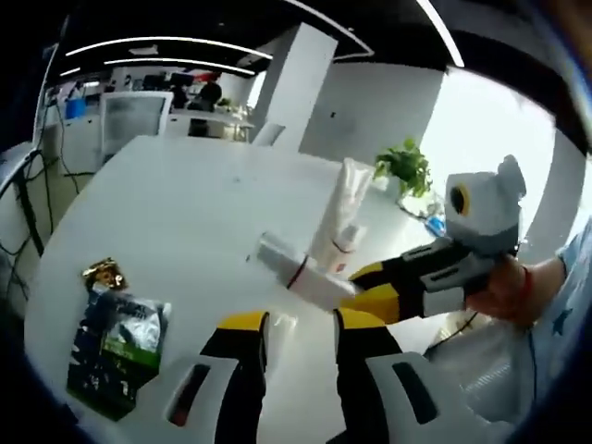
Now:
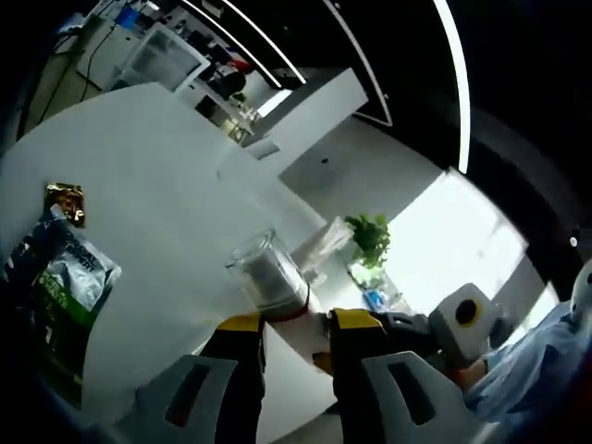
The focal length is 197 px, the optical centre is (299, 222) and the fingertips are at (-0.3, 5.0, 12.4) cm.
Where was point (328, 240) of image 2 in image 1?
[352, 187]
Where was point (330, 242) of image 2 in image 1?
[355, 188]
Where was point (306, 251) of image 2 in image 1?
[335, 207]
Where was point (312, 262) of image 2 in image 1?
[347, 216]
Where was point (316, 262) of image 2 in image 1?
[352, 214]
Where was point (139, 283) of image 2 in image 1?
[191, 307]
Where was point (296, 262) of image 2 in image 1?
[331, 222]
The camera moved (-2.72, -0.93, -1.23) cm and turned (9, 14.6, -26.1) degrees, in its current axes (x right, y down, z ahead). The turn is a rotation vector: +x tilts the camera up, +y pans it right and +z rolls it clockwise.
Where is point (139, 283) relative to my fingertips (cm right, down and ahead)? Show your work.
In image 1: (191, 307)
Lens distortion: too large to triangulate
Depth ≈ 14.8 cm
Right of the camera ≈ -16.9 cm
Down from the camera ≈ 6.5 cm
Offset = (right, down, depth) − fingertips = (-16.9, 6.5, 14.8) − (-0.3, 5.0, 12.4) = (-16.6, 1.5, 2.4) cm
Between the fingers? no
